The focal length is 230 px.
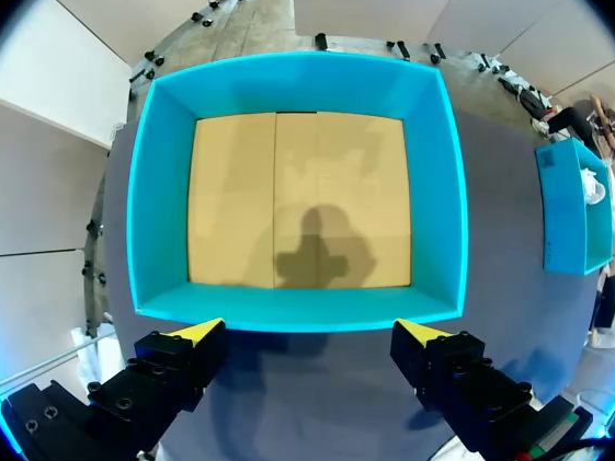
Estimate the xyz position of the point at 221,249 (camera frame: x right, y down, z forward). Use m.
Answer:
(-0.131, 0.028, 0.339)

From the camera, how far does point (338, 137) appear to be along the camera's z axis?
34.0cm

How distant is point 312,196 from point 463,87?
163.0cm

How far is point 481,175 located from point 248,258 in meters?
0.446

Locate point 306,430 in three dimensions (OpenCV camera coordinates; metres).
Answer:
(-0.004, 0.404, 0.338)

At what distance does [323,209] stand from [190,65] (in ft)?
5.188

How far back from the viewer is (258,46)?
112.8cm

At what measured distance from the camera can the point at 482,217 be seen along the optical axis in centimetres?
34.1

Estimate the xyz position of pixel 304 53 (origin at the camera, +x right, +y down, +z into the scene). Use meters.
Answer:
(-0.005, -0.203, 0.208)

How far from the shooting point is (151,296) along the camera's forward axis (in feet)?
0.766

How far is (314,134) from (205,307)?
28.8cm

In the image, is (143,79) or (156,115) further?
(143,79)

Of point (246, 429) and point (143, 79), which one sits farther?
point (143, 79)

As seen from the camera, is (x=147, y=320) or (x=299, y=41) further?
(x=299, y=41)

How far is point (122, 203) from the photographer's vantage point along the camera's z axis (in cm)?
34.7

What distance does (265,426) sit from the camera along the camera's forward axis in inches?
13.33

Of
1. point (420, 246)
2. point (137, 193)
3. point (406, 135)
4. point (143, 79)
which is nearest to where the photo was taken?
point (137, 193)

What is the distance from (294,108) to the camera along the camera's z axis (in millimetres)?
331

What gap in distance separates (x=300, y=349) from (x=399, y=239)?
0.776 feet

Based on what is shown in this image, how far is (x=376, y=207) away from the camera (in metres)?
0.340

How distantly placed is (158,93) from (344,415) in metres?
0.613

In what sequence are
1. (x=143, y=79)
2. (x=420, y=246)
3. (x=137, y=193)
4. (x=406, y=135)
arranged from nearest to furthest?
1. (x=137, y=193)
2. (x=420, y=246)
3. (x=406, y=135)
4. (x=143, y=79)

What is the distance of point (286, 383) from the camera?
0.340 m
